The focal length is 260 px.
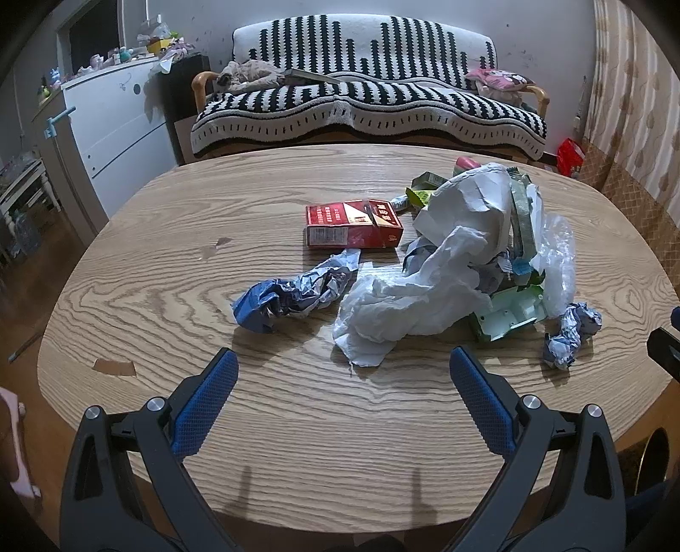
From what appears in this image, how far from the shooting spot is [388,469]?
12.7 cm

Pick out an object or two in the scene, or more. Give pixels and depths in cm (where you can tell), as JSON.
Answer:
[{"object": "oval wooden table", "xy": [170, 297], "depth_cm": 22.0}, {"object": "red carton", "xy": [353, 225], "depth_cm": 23.7}, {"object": "blue crumpled paper ball", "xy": [289, 297], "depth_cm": 18.1}, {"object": "white cabinet", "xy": [119, 128]}, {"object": "striped sofa", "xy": [366, 106], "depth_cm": 82.7}]

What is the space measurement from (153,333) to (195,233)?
14.2 centimetres

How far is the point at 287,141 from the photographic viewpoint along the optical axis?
0.910 m

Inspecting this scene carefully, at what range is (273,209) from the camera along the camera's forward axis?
0.310 metres

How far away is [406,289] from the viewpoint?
157 millimetres

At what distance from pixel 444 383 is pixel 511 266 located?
102mm

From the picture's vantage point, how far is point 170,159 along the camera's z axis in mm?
1243

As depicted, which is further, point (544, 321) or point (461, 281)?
point (544, 321)

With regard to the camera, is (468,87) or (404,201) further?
(468,87)

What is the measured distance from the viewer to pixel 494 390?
7.3 cm

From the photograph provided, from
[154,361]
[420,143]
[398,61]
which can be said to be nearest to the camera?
[154,361]

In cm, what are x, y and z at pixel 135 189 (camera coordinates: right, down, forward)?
(-103.8, -43.6, 97.0)

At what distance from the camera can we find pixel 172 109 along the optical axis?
43.96 inches

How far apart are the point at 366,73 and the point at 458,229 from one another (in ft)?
4.631

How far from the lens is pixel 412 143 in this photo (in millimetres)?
931

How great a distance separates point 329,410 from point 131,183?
54.97 inches

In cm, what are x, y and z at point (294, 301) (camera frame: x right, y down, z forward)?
(-3.3, 1.8, 18.2)
